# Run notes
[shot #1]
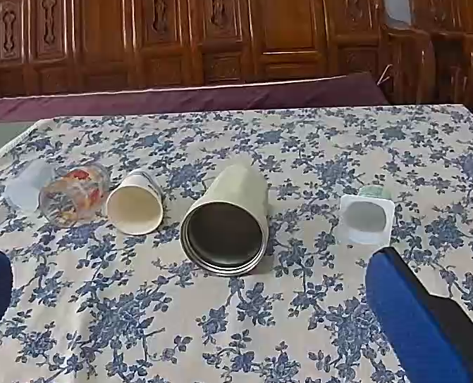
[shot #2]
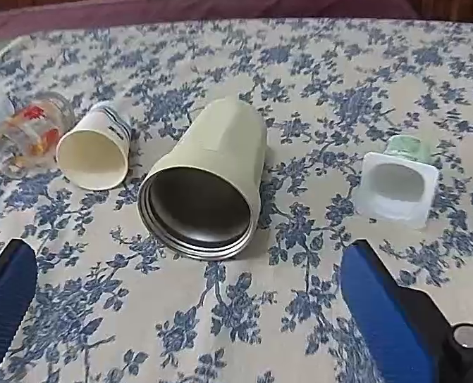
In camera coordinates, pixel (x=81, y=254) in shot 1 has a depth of 51.6 centimeters.
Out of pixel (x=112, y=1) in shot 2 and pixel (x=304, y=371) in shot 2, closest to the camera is pixel (x=304, y=371) in shot 2.
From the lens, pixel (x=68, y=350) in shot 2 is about 29.0 centimeters away.
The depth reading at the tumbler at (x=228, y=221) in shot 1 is 47.5 centimeters.
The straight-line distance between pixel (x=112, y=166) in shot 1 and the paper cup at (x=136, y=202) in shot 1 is 21.9 centimeters.
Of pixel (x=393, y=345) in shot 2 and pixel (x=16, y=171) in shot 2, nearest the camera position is pixel (x=393, y=345) in shot 2.
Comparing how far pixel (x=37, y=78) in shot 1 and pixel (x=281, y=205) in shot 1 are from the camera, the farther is pixel (x=37, y=78) in shot 1.
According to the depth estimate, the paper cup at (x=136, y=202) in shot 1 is 54.0 centimeters from the camera.
